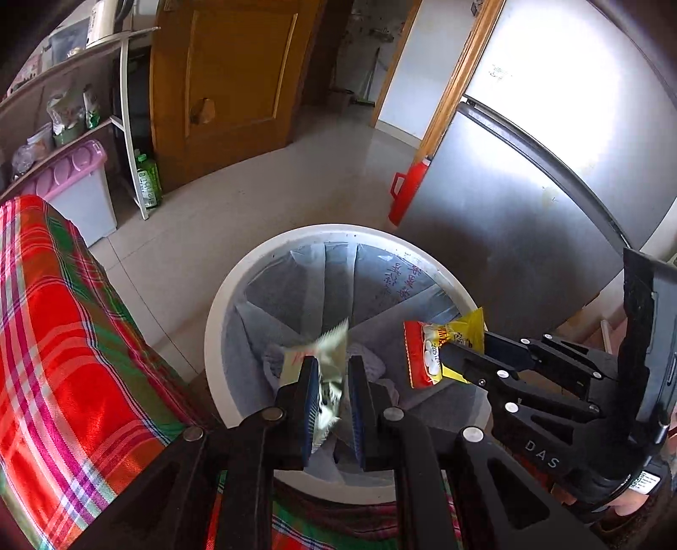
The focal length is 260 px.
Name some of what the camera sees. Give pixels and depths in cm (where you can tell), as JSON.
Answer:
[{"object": "white bin", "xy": [220, 313], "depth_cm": 17.2}, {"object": "grey fridge", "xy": [529, 203], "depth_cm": 36.7}, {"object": "crumpled pale wrapper", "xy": [326, 372]}, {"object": "plaid cloth", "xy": [64, 339]}]

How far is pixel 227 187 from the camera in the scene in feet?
3.249

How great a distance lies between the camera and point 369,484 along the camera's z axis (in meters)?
0.133

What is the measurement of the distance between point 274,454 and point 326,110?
2.668 m

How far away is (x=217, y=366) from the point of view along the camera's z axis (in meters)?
0.151

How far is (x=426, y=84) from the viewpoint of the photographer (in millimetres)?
1492

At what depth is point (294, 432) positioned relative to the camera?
0.069 meters

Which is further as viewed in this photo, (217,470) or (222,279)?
(222,279)

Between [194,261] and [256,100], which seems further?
[256,100]

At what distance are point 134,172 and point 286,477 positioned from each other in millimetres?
992

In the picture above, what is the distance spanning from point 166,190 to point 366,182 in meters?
0.994

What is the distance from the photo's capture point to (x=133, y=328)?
0.202 meters

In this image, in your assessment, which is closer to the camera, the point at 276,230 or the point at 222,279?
the point at 222,279

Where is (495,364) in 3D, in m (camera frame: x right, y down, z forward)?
(0.091, 0.039, 0.124)

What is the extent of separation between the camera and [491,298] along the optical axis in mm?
535

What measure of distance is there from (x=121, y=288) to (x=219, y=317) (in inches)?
29.18

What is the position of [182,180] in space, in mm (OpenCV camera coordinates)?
(-669, -507, 909)

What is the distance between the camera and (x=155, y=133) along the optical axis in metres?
0.653
